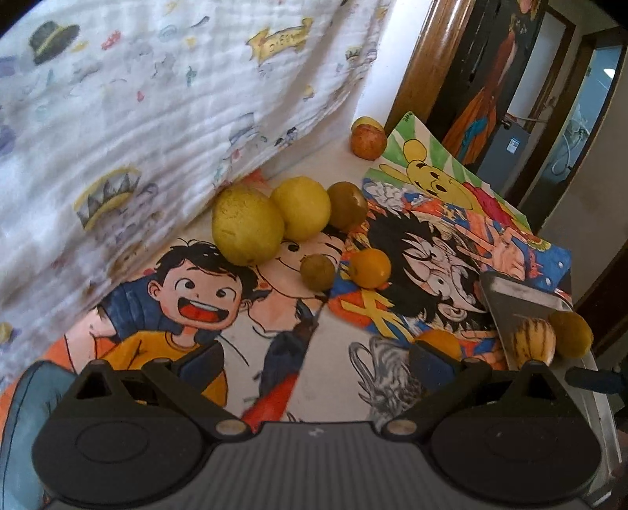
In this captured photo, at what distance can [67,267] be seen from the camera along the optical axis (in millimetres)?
89

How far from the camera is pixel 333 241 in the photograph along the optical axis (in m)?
0.279

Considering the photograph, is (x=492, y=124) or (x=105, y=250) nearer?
(x=105, y=250)

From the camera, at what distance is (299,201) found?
23.5cm

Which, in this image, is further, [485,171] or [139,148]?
[485,171]

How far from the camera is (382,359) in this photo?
19.3 centimetres

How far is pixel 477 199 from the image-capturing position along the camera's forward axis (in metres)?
0.507

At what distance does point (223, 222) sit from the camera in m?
0.194

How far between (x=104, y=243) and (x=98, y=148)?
4.6 cm

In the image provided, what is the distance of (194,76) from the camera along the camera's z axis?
0.105 metres

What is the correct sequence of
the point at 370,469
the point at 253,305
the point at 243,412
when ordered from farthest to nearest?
the point at 253,305 > the point at 243,412 > the point at 370,469

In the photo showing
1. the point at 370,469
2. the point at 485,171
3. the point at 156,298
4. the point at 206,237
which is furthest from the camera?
the point at 485,171

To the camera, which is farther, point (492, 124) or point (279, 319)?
point (492, 124)

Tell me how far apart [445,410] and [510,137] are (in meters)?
2.028

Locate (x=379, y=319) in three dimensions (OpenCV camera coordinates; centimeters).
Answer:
(4.9, 3.7, 22.2)

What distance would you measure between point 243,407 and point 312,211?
0.162 meters

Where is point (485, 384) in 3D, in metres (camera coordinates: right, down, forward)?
(0.055, 0.037, 0.078)

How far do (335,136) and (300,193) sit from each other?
29.7 centimetres

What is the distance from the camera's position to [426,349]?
0.122 meters

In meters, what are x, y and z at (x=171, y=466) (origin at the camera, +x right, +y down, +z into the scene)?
(-0.027, 0.036, 0.040)

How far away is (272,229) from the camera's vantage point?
20.6 cm

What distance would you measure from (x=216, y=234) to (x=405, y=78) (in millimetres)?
500

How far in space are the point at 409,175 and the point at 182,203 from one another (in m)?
0.422
